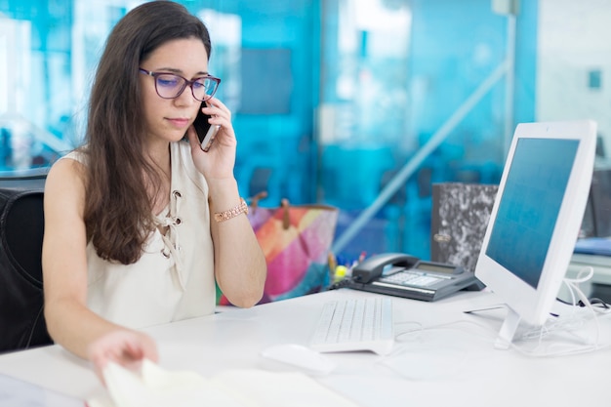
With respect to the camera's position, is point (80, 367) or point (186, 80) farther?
point (186, 80)

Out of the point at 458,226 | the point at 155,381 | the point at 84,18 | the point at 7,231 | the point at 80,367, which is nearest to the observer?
the point at 155,381

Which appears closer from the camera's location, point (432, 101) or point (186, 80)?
point (186, 80)

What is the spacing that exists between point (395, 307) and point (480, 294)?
30cm

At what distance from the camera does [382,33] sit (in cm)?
370

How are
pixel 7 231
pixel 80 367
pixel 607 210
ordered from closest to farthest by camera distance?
pixel 80 367 → pixel 7 231 → pixel 607 210

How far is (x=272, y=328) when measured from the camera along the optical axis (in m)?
1.38

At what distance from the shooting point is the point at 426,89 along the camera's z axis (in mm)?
3488

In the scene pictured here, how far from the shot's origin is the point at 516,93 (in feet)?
10.1

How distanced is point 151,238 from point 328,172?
2.58 meters

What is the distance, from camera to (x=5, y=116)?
9.55 feet

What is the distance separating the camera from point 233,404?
0.89m

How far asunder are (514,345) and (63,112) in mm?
2413

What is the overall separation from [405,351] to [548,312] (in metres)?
0.26

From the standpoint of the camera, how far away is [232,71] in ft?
12.0

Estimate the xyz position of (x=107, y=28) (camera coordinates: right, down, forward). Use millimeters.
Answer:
(-906, -801, 3133)

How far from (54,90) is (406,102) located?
5.71ft

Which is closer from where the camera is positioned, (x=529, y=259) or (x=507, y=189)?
(x=529, y=259)

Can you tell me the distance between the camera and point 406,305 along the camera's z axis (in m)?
1.59

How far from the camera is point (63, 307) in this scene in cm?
121

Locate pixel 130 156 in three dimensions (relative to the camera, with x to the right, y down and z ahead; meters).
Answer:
(-0.38, -0.10, 1.49)

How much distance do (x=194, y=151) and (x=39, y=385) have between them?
77 centimetres

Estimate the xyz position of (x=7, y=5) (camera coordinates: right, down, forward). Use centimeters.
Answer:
(-125, -83, 287)
